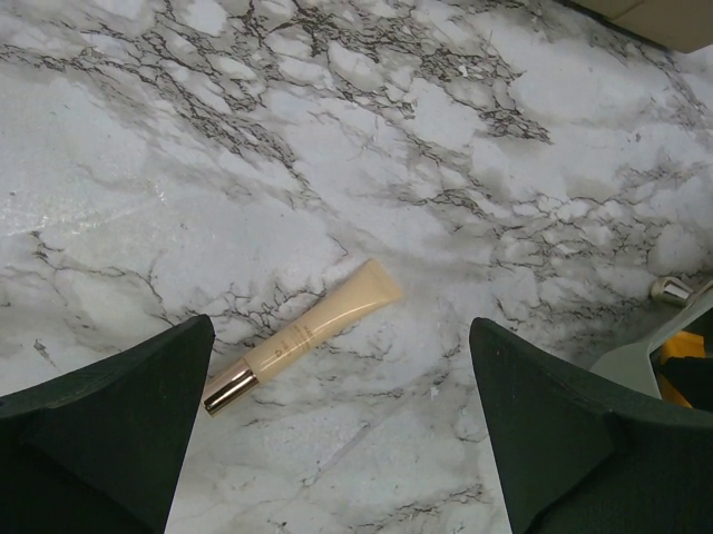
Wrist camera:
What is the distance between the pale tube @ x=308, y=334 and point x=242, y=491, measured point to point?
About 9.4 cm apart.
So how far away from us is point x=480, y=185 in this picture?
Estimated at 30.9 cm.
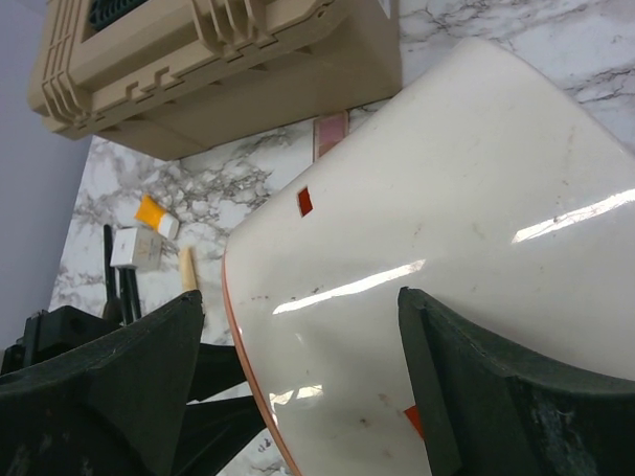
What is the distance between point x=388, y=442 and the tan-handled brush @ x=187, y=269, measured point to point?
About 48.1 cm apart.
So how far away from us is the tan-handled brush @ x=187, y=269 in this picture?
Estimated at 58.3 cm.
